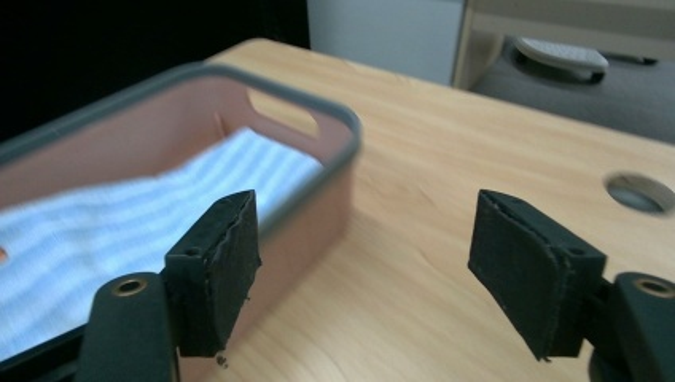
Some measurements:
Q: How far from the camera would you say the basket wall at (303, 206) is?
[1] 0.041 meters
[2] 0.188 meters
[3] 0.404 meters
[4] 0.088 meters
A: [2]
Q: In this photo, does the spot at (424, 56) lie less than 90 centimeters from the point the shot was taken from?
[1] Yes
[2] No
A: [2]
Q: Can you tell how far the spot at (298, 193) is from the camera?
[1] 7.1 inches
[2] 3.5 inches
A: [1]
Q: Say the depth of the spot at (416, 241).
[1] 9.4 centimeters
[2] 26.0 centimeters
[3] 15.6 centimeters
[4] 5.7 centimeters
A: [2]
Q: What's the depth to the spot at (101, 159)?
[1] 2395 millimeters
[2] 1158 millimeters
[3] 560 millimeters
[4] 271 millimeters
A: [4]
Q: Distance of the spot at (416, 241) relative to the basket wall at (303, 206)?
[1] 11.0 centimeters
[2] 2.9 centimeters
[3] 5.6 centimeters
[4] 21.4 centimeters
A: [1]
